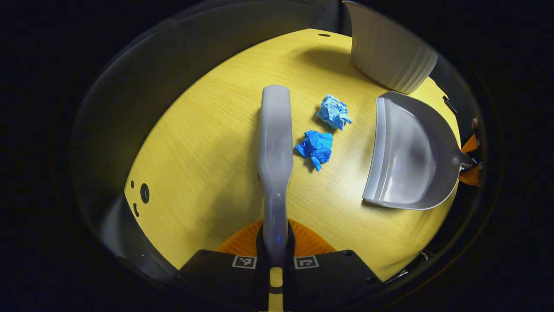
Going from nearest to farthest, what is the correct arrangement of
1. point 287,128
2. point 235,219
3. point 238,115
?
1. point 287,128
2. point 235,219
3. point 238,115

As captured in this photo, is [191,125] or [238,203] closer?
[238,203]

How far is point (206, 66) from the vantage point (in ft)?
0.746

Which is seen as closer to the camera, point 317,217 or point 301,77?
point 317,217

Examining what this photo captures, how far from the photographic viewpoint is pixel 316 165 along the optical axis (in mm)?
166

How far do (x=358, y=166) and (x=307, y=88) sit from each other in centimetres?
17.4

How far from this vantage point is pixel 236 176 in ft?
0.597

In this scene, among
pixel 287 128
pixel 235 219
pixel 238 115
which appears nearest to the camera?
pixel 287 128

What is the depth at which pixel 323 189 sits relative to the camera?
0.168 meters

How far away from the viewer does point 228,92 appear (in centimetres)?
23.0

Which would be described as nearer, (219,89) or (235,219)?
(235,219)

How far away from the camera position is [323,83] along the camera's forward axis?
21.5 centimetres

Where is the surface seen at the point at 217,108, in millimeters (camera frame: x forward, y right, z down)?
(220, -107, -103)

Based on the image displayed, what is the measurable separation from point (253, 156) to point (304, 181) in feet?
0.258

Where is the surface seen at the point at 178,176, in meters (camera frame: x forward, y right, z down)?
(0.195, -0.172, 0.033)

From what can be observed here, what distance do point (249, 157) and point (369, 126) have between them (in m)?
0.195

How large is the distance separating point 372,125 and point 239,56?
37.8cm

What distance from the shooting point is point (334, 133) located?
0.611 ft

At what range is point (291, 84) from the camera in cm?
22.3

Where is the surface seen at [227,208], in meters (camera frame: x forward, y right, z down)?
(0.172, -0.069, 0.078)

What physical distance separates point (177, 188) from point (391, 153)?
36.0cm

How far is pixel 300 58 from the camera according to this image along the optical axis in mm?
248

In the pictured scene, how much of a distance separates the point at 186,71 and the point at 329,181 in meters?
0.363
